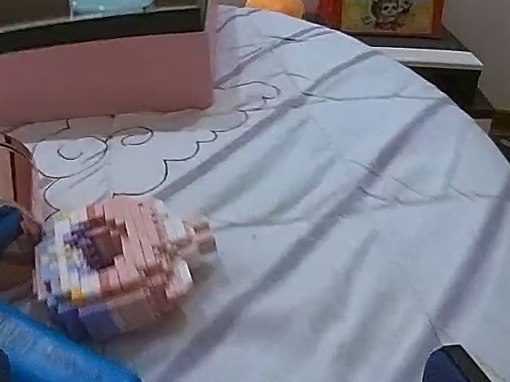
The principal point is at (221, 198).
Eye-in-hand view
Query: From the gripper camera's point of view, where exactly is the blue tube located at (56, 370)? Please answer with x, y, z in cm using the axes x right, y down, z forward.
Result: (-4.6, 4.8, 13.6)
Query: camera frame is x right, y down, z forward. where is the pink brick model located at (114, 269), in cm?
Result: (-3.1, 1.9, 15.2)
